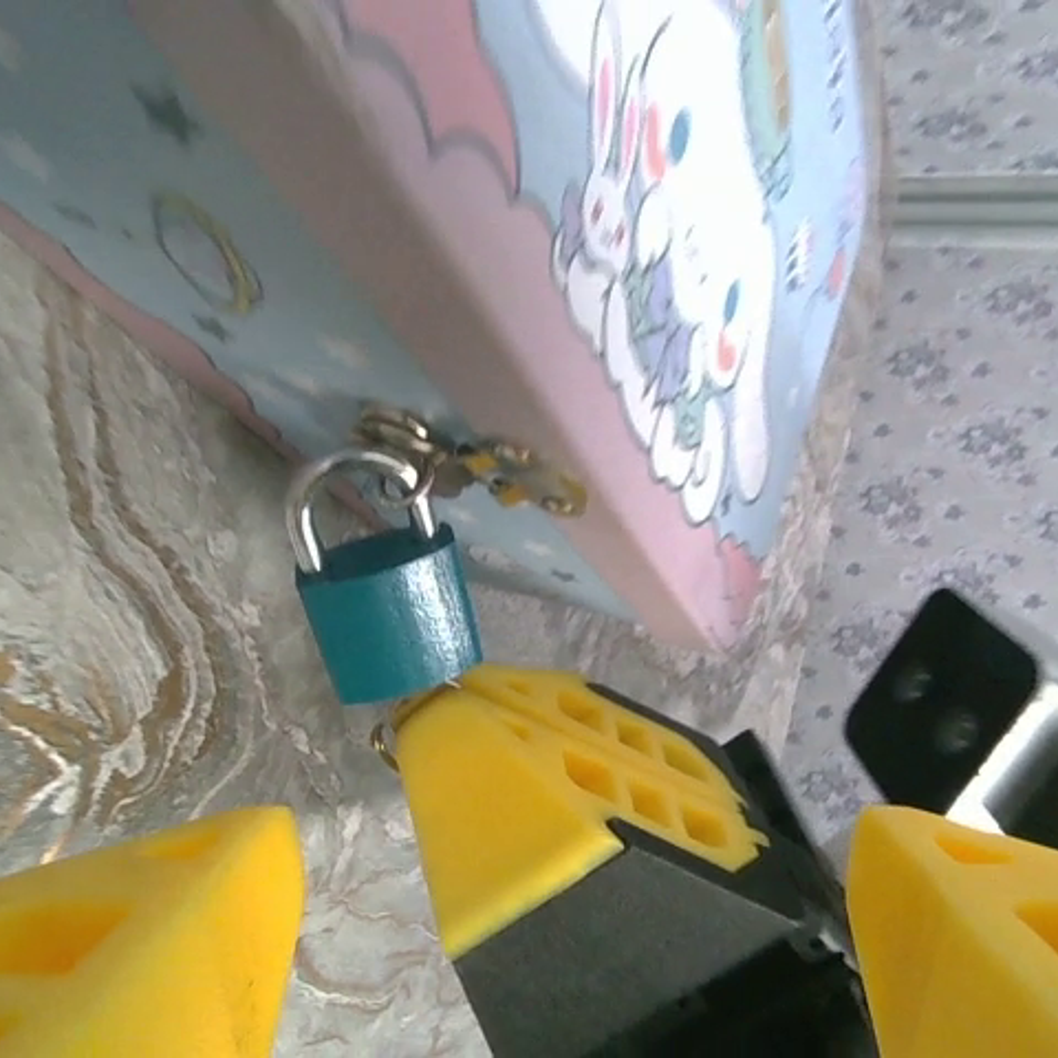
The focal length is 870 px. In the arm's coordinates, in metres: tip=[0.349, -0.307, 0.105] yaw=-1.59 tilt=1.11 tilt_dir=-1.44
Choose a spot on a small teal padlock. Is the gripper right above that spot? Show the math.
Small teal padlock: at (386, 607)
Where the gripper would land: (61, 681)
Offset right in the image ≈ 0.026 m
Offset up in the image ≈ 0.011 m
Image right, in the arm's axes = (cos(yaw), sin(yaw)) = (cos(-1.59), sin(-1.59)) = (-0.019, -1.000)
Image up, in the arm's axes = (-sin(yaw), cos(yaw)) = (1.000, -0.019)
Move = offset right × image right + offset up × image up = 0.026 × (-0.019, -1.000) + 0.011 × (1.000, -0.019) = (0.011, -0.026) m
New position = tip + move = (0.349, -0.307) + (0.011, -0.026) = (0.360, -0.333) m
Length of the move = √(0.011² + (-0.026)²) = 0.028 m
Lined up (within 0.02 m)? 0.028 ≥ 0.02, so no
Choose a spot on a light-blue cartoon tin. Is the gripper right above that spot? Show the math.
Light-blue cartoon tin: at (508, 221)
Where the gripper would land: (61, 681)
Offset right in the image ≈ 0.009 m
Offset up in the image ≈ 0.065 m
Image right, in the arm's axes = (cos(yaw), sin(yaw)) = (cos(-1.59), sin(-1.59)) = (-0.019, -1.000)
Image up, in the arm's axes = (-sin(yaw), cos(yaw)) = (1.000, -0.019)
Move = offset right × image right + offset up × image up = 0.009 × (-0.019, -1.000) + 0.065 × (1.000, -0.019) = (0.065, -0.010) m
New position = tip + move = (0.349, -0.307) + (0.065, -0.010) = (0.414, -0.317) m
Length of the move = √(0.065² + (-0.010)²) = 0.066 m
Lined up (within 0.02 m)? 0.066 ≥ 0.02, so no
